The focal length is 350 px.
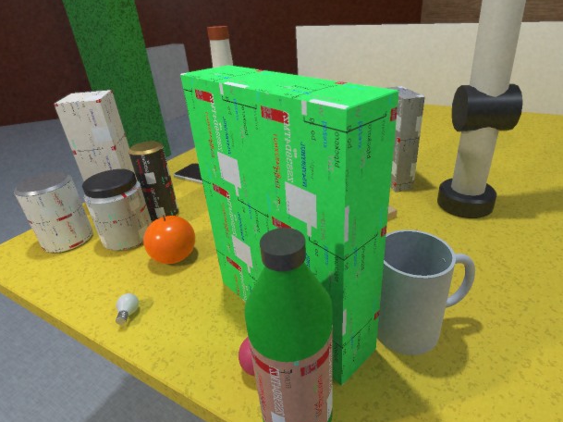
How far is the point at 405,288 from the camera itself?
1.063 feet

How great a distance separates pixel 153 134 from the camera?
238.5 centimetres

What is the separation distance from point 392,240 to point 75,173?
251.8 centimetres

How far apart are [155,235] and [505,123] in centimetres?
52.3

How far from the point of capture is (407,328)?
34.9cm

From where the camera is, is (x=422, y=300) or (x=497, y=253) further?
(x=497, y=253)

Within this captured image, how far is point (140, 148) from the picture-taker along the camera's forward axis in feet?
1.87

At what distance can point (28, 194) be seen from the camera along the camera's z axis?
515 mm

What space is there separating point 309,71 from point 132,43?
4.469 feet

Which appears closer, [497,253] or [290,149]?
[290,149]

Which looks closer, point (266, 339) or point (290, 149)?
point (266, 339)

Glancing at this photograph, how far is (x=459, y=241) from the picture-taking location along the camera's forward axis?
0.52 metres

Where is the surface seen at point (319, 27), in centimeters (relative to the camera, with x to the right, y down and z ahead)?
(13.5, -65.1, 120.2)

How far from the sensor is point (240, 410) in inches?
13.27

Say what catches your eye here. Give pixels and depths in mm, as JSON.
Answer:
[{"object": "box", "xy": [406, 139], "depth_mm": 602}, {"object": "bulb", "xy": [126, 307], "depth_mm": 434}, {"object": "can", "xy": [154, 179], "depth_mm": 582}]

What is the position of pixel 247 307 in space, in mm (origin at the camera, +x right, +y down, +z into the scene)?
(-24, 69, 255)

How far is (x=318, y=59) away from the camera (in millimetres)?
1262

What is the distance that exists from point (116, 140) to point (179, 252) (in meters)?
0.26
